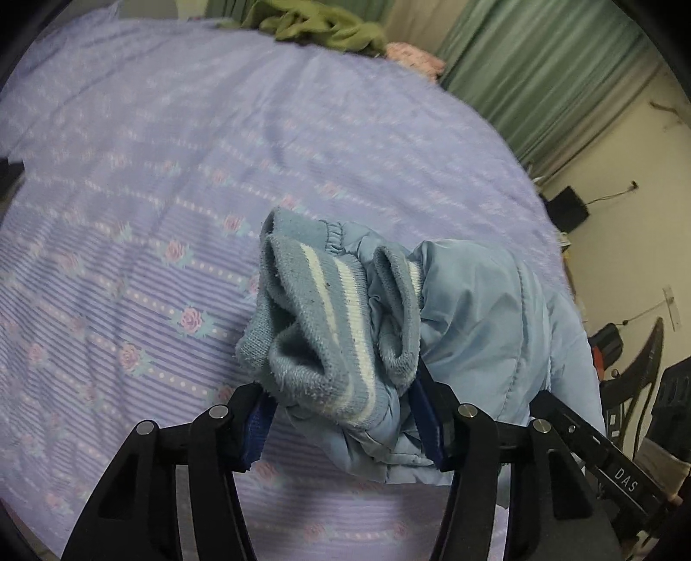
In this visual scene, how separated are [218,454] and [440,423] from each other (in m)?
0.07

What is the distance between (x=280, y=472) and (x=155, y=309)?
165mm

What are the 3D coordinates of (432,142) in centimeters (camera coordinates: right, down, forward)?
(20.1, -33.3, 49.4)

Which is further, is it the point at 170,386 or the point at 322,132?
the point at 322,132

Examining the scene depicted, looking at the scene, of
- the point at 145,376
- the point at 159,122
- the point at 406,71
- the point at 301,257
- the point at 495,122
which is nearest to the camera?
the point at 301,257

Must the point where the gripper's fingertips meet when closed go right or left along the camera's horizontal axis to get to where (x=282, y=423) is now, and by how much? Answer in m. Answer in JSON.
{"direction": "left", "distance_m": 0.046}

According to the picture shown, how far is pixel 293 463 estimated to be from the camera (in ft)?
0.57

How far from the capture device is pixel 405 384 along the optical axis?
91 mm

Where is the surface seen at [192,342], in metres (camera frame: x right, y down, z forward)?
(-0.117, 0.039, 0.184)

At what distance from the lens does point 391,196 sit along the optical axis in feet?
1.11

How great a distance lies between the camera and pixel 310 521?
0.15m

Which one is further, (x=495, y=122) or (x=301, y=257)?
(x=495, y=122)

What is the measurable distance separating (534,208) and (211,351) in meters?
0.88

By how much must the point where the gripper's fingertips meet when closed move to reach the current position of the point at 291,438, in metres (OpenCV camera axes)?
(-0.039, 0.079, 0.053)

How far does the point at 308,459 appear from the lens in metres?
0.18

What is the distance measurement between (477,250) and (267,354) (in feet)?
0.38

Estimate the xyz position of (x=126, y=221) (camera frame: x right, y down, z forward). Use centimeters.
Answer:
(-21.9, -7.4, 19.8)

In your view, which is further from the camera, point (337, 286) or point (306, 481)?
point (306, 481)

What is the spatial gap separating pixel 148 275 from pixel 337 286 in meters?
0.19

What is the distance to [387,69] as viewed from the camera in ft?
2.37

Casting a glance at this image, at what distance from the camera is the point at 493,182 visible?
0.54 meters

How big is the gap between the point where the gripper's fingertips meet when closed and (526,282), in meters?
0.12

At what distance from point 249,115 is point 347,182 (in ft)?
0.63

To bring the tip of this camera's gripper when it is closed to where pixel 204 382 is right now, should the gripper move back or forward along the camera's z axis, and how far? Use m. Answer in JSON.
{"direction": "forward", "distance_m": 0.046}

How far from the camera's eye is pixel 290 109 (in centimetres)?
35.4

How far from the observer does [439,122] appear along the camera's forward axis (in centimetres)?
59.7

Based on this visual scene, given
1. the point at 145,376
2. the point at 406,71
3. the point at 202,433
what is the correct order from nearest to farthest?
1. the point at 202,433
2. the point at 145,376
3. the point at 406,71
